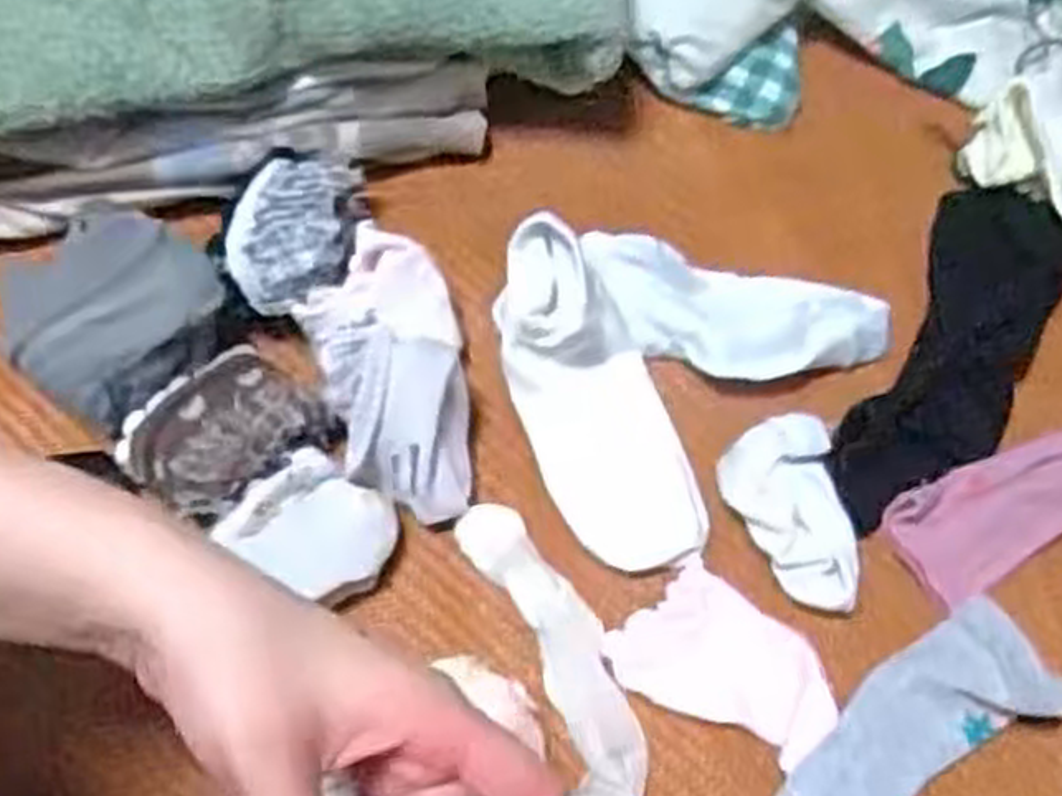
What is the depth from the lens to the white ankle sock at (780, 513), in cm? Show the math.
Opposite edges: (782, 414), (834, 614)
True size across the line of sight ≈ 9.4 cm
Apparent size = √((834 - 782)² + (614 - 414)²) = 207 px
Focal length ≈ 1250 px
Distance from the camera = focal length · true size / apparent size = 1250 · 9.4 / 207 = 56.8 cm
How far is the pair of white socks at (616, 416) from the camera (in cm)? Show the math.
Opposite edges: (494, 327), (890, 327)
True size across the line of sight ≈ 18.4 cm
Apparent size = 890 - 494 = 396 px
Distance from the camera = focal length · true size / apparent size = 1250 · 18.4 / 396 = 58.1 cm
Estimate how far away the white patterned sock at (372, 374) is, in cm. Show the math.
Opposite edges: (362, 223), (463, 515)
True size across the line of sight ≈ 14.2 cm
Apparent size = √((463 - 362)² + (515 - 223)²) = 309 px
Distance from the camera = focal length · true size / apparent size = 1250 · 14.2 / 309 = 57.4 cm
